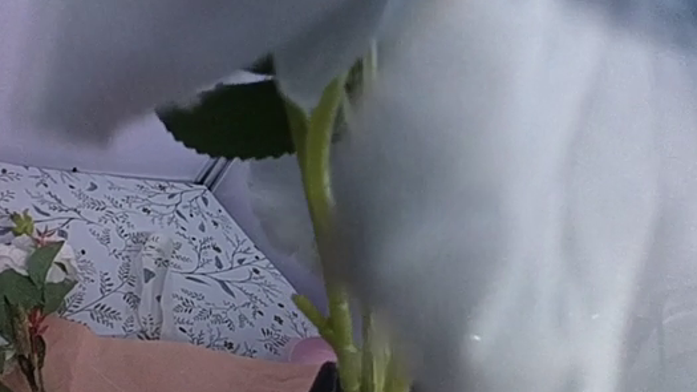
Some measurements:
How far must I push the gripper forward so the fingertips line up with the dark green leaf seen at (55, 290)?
That'd be 18.3 cm.
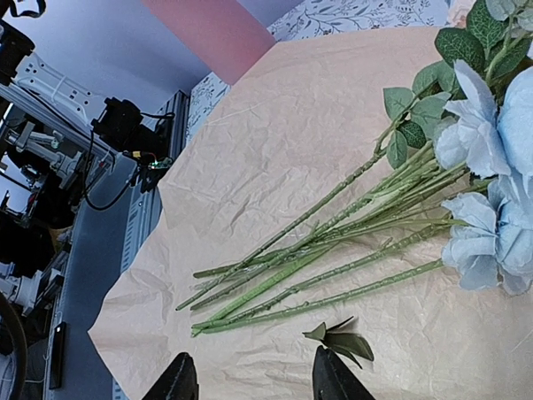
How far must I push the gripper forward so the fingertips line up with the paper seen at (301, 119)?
That'd be 27.0 cm.
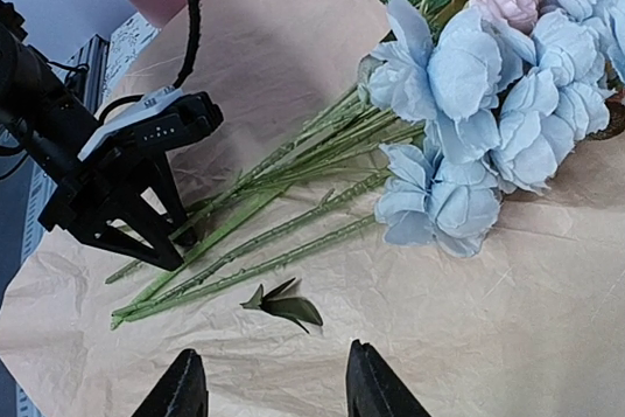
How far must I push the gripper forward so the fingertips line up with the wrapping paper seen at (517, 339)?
That'd be 4.0 cm.
